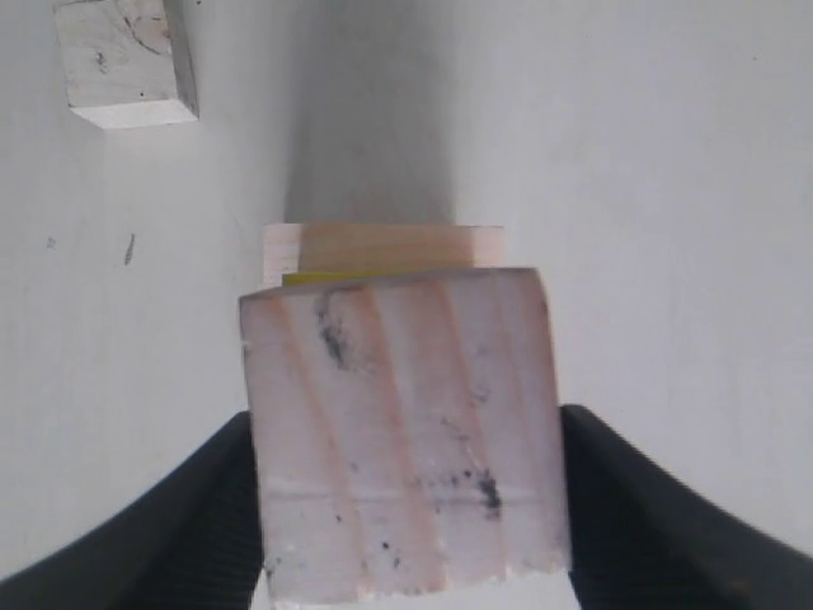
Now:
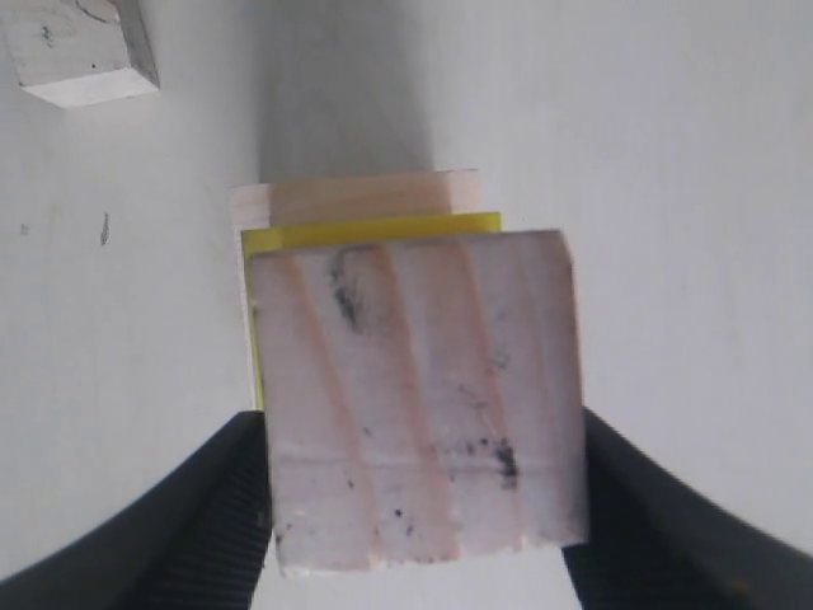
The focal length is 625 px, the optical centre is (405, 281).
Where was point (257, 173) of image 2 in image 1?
[284, 210]
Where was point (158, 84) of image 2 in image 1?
[198, 115]
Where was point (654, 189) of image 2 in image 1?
[668, 260]
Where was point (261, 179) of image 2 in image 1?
[288, 217]
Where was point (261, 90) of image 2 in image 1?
[296, 130]
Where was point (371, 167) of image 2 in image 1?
[395, 212]
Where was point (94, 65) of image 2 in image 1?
[142, 93]
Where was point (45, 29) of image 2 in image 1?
[99, 55]
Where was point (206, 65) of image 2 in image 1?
[246, 102]
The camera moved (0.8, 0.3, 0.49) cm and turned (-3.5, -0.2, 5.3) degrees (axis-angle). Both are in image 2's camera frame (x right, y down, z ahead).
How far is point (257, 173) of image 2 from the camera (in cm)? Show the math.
Same point in image 1: (284, 210)
Lens distortion: small
Corrected for the turn = (284, 210) rotated by (3.5, 0.2, -5.3) degrees = (277, 183)
Parallax in x = 277 − 257 = 20 px
Pixels from centre = 277 − 405 = -128 px
Depth = (focal length × move right − pixels from centre × move ahead) ÷ parallax = (625 × 0.8 − (-128) × 0.49) ÷ 20 = (500 − (-62.72)) ÷ 20 = 562.72 ÷ 20 = 28.1 cm
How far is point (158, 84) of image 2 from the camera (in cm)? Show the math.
Same point in image 1: (198, 115)
Lens distortion: small
Corrected for the turn = (198, 115) rotated by (3.5, 0.2, -5.3) degrees = (180, 94)
Parallax in x = 180 − 158 = 22 px
Pixels from centre = 180 − 405 = -225 px
Depth = (focal length × move right − pixels from centre × move ahead) ÷ parallax = (625 × 0.8 − (-225) × 0.49) ÷ 22 = (500 − (-110.25)) ÷ 22 = 610.25 ÷ 22 = 27.7 cm
